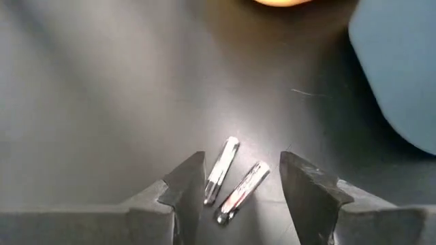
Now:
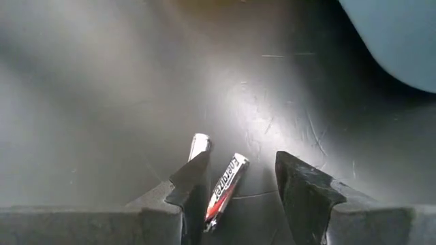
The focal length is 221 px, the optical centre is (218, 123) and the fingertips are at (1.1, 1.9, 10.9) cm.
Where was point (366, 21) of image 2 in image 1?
[381, 82]
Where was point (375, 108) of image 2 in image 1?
[378, 154]
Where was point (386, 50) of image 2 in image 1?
[394, 106]
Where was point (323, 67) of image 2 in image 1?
[340, 111]
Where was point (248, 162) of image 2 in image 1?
[269, 171]
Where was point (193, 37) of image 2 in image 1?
[228, 64]
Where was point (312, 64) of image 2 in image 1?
[331, 106]
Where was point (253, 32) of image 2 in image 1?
[282, 70]
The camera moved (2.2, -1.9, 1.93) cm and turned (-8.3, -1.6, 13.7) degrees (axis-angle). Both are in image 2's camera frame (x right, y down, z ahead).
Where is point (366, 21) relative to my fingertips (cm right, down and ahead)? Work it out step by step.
Same point in image 1: (381, 82)
Lens distortion: small
Without the rotation = (381, 82) rotated by (8.3, 1.6, -13.7) degrees = (380, 5)
Parallax in y = 5 - 21 = -16 px
Pixels from centre = 5 - 123 = -118 px
Depth = (focal length · move down - pixels from centre · move ahead) / parallax = (221 · (-1.9) - (-118) · 1.93) / (-16) = (-419.9 - (-227.74)) / (-16) = -192.16 / (-16) = 12.0 cm
Right of the camera = (x - centre x) · depth / focal length = (366 - 218) · 12.0 / 221 = 8.0 cm
Down from the camera = (y - centre y) · depth / focal length = (21 - 123) · 12.0 / 221 = -5.5 cm
Offset = (right, down, depth) - fingertips = (8.0, -5.5, 12.0) - (1.1, 1.9, 10.9) = (6.9, -7.4, 1.1) cm
If I closed now, would that point be between the fingertips? no
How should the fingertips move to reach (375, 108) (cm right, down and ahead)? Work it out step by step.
Same point in image 1: (378, 154)
Lens distortion: small
Without the rotation = (378, 154) rotated by (8.3, 1.6, -13.7) degrees = (387, 82)
Parallax in y = 82 - 108 = -26 px
Pixels from centre = 82 - 123 = -41 px
Depth = (focal length · move down - pixels from centre · move ahead) / parallax = (221 · (-1.9) - (-41) · 1.93) / (-26) = (-419.9 - (-79.13)) / (-26) = -340.77 / (-26) = 13.1 cm
Right of the camera = (x - centre x) · depth / focal length = (375 - 218) · 13.1 / 221 = 9.3 cm
Down from the camera = (y - centre y) · depth / focal length = (108 - 123) · 13.1 / 221 = -0.9 cm
Offset = (right, down, depth) - fingertips = (9.3, -0.9, 13.1) - (1.1, 1.9, 10.9) = (8.2, -2.8, 2.2) cm
If I closed now, would that point be between the fingertips? no
